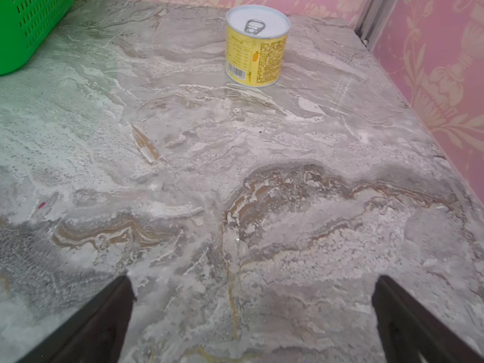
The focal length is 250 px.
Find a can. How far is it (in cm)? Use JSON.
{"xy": [258, 46], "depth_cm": 27.2}
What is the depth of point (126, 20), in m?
0.374
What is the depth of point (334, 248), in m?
0.194
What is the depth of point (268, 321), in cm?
15.9
